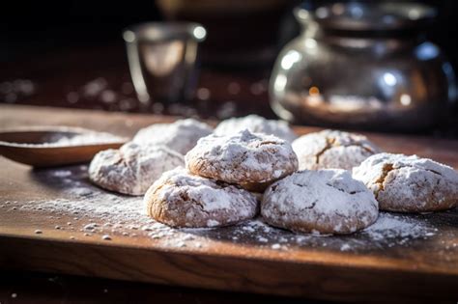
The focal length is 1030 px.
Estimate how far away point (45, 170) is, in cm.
58.7
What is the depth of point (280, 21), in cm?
100.2
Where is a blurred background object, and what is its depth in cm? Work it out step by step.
Pixel: (163, 60)
Opposite edges: (161, 101), (165, 22)
Span in pixels = √((165 − 161)² + (101 − 22)²) = 79 px
Physical span ≈ 6.4 cm
Depth = focal length × physical span / span in pixels = 1030 × 6.4 / 79 = 83.4 cm
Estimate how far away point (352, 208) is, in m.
0.487
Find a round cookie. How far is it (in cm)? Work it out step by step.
Pixel: (320, 203)
Opposite edges: (262, 201), (377, 205)
Span in pixels = √((377 − 262)² + (205 − 201)²) = 115 px
Physical span ≈ 5.5 cm
Depth = focal length × physical span / span in pixels = 1030 × 5.5 / 115 = 49.3 cm
